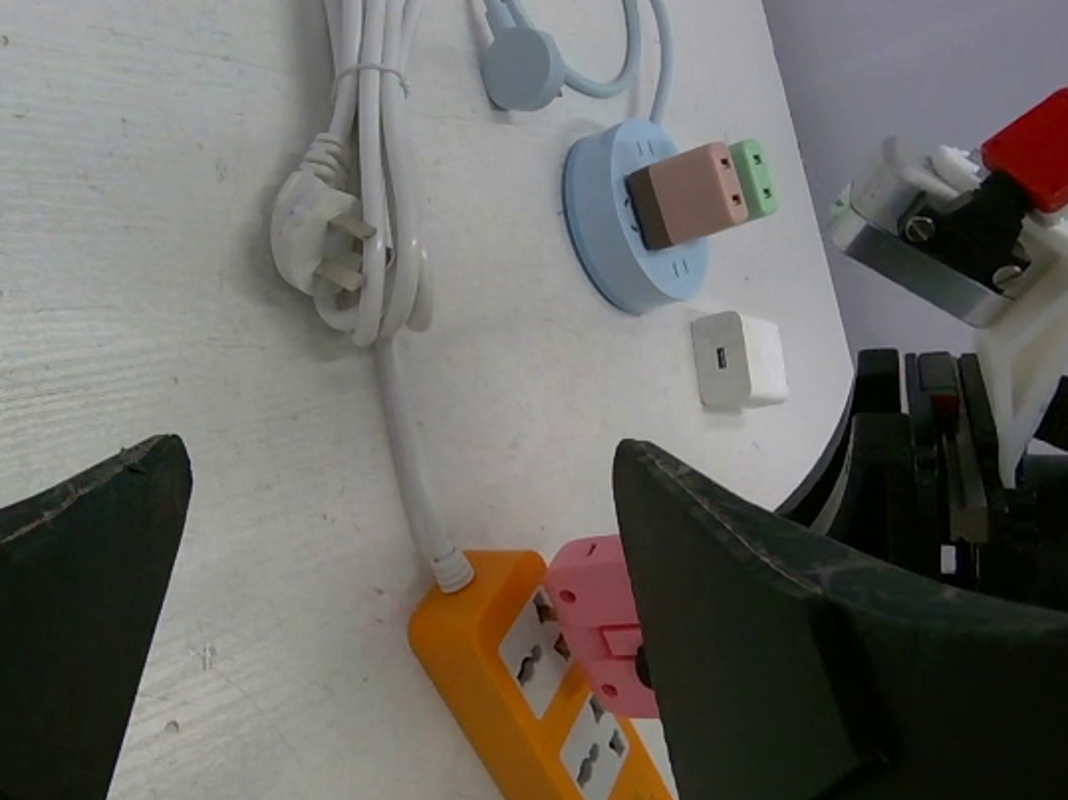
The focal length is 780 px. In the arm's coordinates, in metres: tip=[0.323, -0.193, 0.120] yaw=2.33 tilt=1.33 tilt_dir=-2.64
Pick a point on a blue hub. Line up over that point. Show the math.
Blue hub: at (596, 272)
Where the gripper would land: (147, 512)
Offset right in the image ≈ 0.216 m
Offset up in the image ≈ 0.144 m
Image right, in the arm's axes = (cos(yaw), sin(yaw)) = (cos(2.33), sin(2.33)) = (-0.688, 0.725)
Image up, in the arm's axes = (-sin(yaw), cos(yaw)) = (-0.725, -0.688)
Move = offset right × image right + offset up × image up = 0.216 × (-0.688, 0.725) + 0.144 × (-0.725, -0.688) = (-0.253, 0.058) m
Target = tip + move = (0.323, -0.193) + (-0.253, 0.058) = (0.070, -0.135) m
Length of the move = √((-0.253)² + 0.058²) = 0.260 m
Already lined up (within 0.02 m)? 0.260 ≥ 0.02, so no
